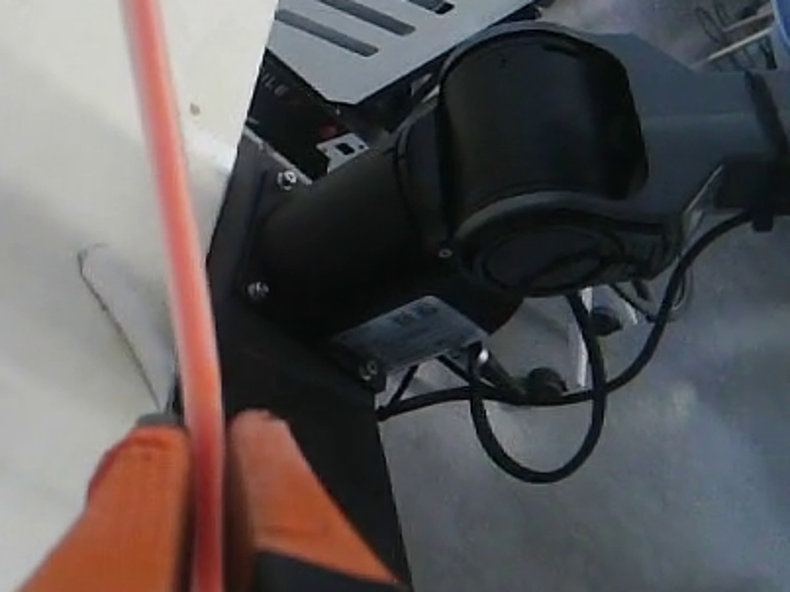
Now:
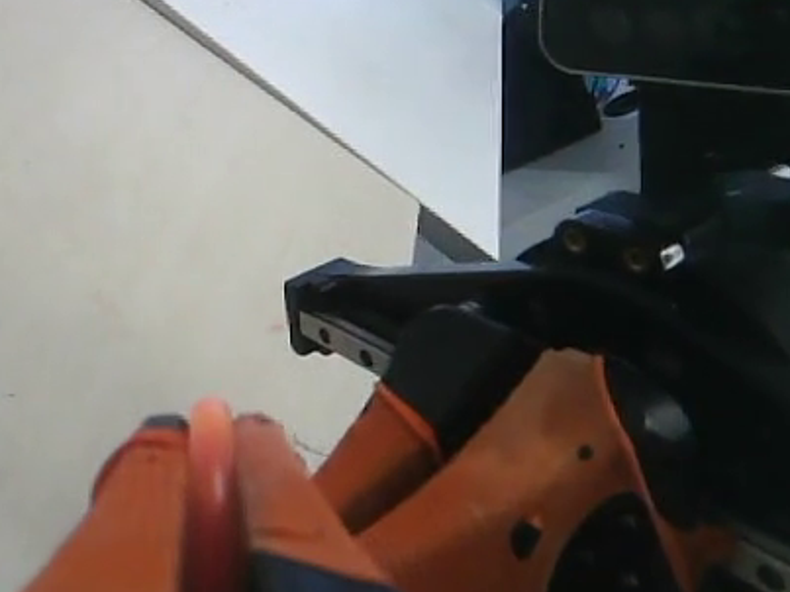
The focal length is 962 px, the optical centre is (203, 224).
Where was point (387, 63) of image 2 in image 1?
out of view
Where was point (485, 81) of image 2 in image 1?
out of view
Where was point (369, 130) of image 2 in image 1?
out of view
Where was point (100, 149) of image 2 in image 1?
out of view
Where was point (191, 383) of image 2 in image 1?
[39, 26]
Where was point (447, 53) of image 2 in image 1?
out of view
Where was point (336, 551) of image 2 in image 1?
on the gripper
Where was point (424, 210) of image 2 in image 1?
out of view
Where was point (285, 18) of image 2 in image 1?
out of view
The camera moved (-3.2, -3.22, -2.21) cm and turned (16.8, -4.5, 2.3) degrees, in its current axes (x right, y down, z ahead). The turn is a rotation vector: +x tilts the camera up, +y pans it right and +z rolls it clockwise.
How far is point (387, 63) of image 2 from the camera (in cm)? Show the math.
Match in image 1: out of view, so can't triangulate
Estimated depth ≈ 88.0 cm
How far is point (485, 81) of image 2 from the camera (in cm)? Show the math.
Match in image 1: out of view, so can't triangulate
Estimated depth ≈ 101.1 cm
